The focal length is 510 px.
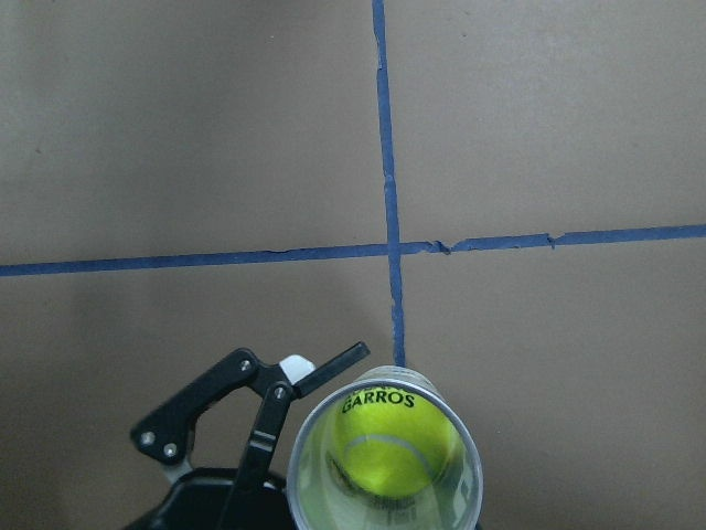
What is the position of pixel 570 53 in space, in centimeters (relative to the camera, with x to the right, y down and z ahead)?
(18.7, -18.1, 43.9)

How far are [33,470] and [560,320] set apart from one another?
1.494 feet

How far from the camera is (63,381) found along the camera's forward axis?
43.8 centimetres

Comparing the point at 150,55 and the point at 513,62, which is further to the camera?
the point at 150,55

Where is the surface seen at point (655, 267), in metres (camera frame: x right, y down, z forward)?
(0.241, 0.004, 0.407)

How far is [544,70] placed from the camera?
0.439 meters

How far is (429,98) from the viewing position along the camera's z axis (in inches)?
17.51

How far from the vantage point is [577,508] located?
0.387 m

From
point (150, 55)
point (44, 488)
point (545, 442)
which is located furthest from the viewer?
point (150, 55)

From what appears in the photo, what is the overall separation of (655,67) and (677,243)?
15.1 cm

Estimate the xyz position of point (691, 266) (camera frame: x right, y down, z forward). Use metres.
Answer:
(0.268, 0.003, 0.405)

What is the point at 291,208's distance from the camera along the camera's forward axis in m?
0.442

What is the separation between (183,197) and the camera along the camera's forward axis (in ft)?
1.484

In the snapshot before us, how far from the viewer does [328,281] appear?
430mm

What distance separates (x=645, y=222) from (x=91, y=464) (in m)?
0.499

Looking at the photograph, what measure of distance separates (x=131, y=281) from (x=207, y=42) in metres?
0.229

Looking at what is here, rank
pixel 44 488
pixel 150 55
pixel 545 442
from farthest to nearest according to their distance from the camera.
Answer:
pixel 150 55
pixel 44 488
pixel 545 442

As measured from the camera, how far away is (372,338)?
41.9cm

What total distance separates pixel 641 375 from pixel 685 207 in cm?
14.1

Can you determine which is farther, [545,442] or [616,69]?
[616,69]

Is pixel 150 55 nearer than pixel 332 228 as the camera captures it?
No

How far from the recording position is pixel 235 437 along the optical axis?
16.50 inches

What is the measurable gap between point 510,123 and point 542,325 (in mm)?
172
